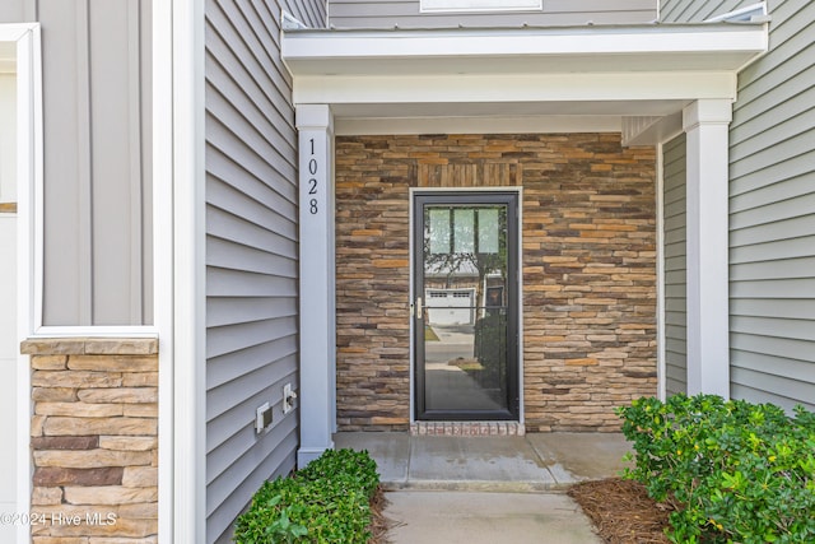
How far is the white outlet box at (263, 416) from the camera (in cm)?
270.8
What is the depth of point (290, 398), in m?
3.229
